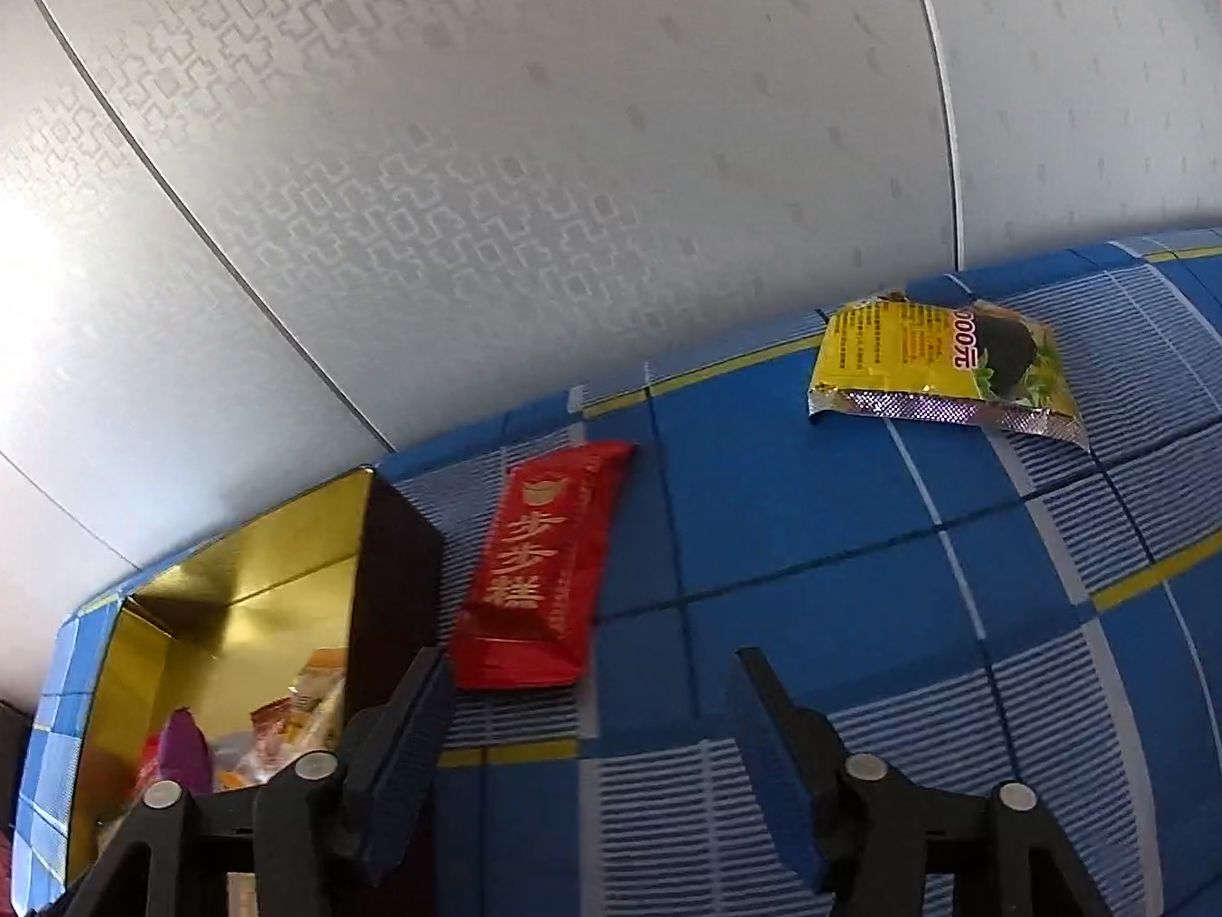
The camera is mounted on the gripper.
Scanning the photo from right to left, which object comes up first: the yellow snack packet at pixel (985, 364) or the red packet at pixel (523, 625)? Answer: the yellow snack packet
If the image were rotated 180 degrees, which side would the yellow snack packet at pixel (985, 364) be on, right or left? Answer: left
